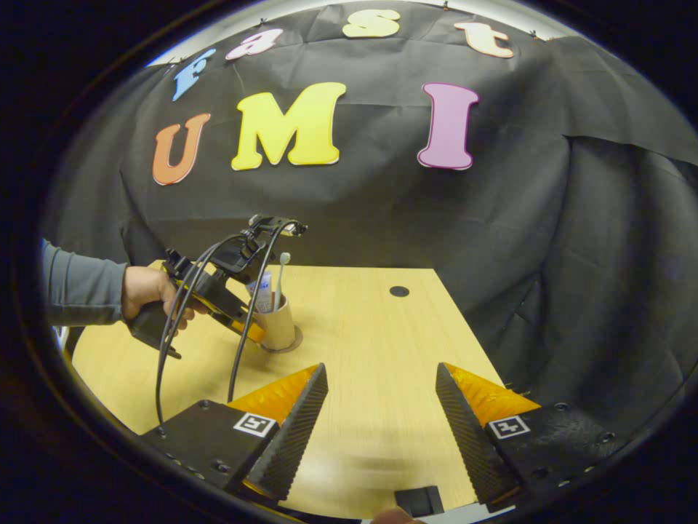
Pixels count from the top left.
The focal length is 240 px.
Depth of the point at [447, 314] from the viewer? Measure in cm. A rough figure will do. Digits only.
53
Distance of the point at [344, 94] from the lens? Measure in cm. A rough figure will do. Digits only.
52
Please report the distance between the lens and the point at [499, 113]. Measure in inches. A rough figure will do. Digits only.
17
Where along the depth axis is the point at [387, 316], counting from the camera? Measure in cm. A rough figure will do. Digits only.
54
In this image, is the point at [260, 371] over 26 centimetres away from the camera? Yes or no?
yes
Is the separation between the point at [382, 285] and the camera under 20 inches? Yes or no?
no
